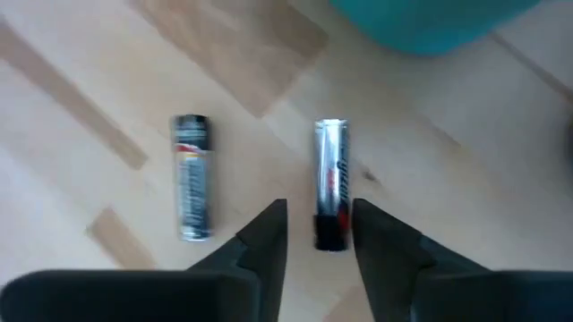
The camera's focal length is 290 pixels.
Width-wise, the battery at column 331, row 129 comes in at 0.5 inches.
The physical length of the battery at column 331, row 129 comes to roughly 2.0 inches.
